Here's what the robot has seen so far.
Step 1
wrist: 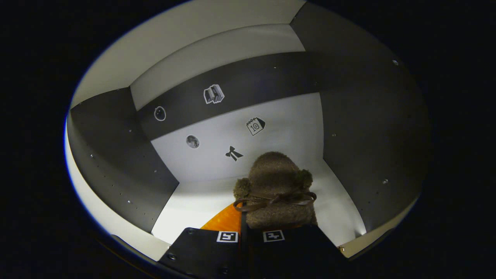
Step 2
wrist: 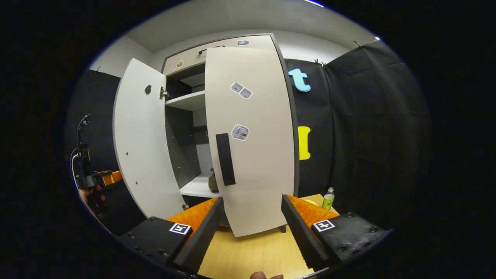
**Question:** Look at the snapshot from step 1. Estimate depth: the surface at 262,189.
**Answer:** 12.0 cm.

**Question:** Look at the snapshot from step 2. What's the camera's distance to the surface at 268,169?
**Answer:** 36.5 cm.

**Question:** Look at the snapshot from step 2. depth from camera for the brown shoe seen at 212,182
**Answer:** 47.0 cm.

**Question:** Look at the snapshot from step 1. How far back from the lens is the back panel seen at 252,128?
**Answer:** 28.7 cm.

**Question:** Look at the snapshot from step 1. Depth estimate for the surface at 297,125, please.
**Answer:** 27.5 cm.

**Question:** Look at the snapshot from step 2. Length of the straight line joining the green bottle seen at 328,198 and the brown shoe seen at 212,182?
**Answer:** 62.4 cm.

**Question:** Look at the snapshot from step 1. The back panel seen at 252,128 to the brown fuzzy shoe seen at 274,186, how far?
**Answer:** 18.9 cm.

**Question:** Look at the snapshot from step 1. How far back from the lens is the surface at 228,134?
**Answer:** 29.7 cm.

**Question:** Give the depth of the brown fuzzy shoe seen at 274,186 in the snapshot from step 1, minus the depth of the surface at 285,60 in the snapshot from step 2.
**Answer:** -81.6 cm.

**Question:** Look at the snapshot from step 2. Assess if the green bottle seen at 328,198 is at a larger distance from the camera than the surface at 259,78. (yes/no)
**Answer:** Yes.

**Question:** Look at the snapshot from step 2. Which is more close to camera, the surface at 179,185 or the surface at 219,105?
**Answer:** The surface at 219,105.

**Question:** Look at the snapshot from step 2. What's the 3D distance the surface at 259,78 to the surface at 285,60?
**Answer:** 98.0 cm.

